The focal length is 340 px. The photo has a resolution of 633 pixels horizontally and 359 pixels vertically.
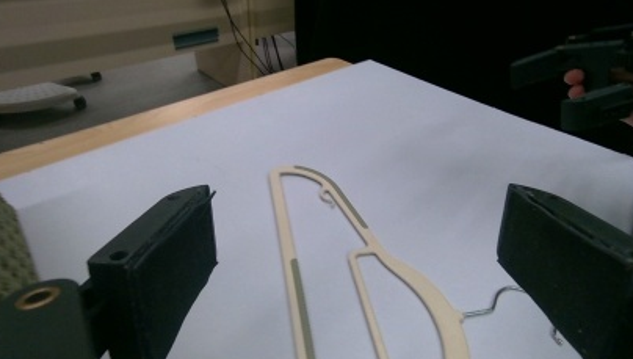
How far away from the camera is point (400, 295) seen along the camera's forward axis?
0.28 metres

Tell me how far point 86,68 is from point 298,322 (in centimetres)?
141.8

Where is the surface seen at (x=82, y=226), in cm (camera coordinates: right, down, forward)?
(-22.1, 4.4, 32.1)

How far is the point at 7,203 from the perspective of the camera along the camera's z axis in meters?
0.31

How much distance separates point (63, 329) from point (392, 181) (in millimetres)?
370

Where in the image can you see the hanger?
(358, 253)

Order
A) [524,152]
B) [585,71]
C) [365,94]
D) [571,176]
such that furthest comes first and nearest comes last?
1. [365,94]
2. [524,152]
3. [571,176]
4. [585,71]

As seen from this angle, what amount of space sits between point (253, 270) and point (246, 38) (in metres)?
1.57

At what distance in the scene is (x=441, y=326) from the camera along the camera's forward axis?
0.26 metres

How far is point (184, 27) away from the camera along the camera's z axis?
4.680 ft

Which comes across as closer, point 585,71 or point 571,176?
point 585,71

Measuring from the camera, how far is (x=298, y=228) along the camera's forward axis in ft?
1.09

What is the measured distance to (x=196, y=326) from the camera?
0.25 m

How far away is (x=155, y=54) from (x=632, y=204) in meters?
1.55

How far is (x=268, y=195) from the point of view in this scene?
14.54 inches

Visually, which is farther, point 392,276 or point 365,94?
point 365,94

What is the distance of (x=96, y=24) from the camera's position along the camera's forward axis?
122.1 cm

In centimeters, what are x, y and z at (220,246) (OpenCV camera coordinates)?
(-8.8, 6.2, 31.0)
